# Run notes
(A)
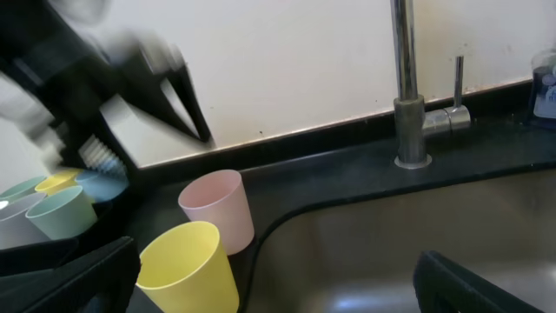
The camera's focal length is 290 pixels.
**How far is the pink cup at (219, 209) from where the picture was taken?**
Estimated at 30.6 cm.

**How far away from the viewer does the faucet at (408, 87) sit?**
Roughly 36.5 cm from the viewpoint.

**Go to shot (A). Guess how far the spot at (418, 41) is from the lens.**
Roughly 44.0 cm.

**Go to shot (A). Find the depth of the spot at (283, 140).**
49.8 cm.

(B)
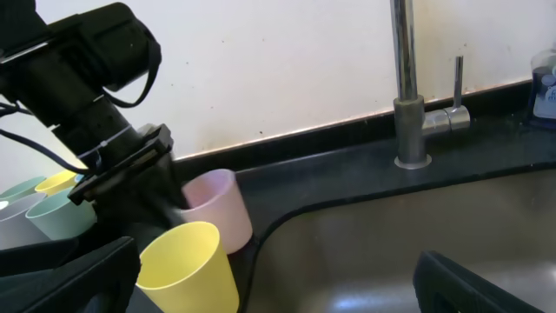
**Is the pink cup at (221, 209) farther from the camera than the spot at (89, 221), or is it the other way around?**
The spot at (89, 221) is further away.

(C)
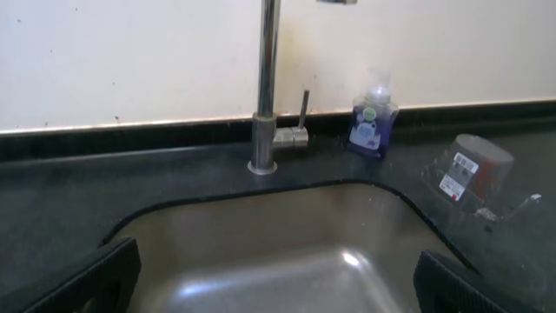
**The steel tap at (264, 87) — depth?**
40.8 cm.

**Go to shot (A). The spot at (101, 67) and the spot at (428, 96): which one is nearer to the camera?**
The spot at (101, 67) is the nearer one.

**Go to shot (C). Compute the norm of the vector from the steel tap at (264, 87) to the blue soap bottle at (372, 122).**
Just about 23.7 cm.

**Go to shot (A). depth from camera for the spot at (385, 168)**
42.0 cm or so.

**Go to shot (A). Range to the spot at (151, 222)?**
Depth: 46.5 cm.

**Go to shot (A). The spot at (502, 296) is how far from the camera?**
That's 6.8 cm.

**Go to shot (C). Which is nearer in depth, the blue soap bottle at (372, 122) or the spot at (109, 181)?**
The spot at (109, 181) is nearer the lens.

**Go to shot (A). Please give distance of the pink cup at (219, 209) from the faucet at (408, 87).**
Estimated: 28.0 cm.

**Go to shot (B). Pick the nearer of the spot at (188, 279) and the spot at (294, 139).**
The nearer one is the spot at (188, 279).

